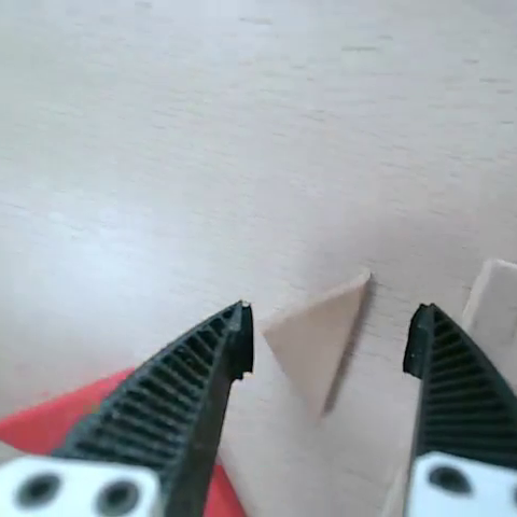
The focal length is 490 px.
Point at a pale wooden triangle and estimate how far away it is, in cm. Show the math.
Location: (307, 338)
Endpoints: (275, 318), (347, 345)
Size in the image = sqrt((347 - 275)^2 + (345 - 318)^2) = 77 px
True size: about 2.4 cm
Distance = focal length * true size / size in the image = 490 * 2.4 / 77 = 15.3 cm
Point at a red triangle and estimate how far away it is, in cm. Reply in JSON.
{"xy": [39, 428], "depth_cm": 16.9}
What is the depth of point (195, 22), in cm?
14.2
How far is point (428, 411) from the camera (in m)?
0.092
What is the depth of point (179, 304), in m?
0.158
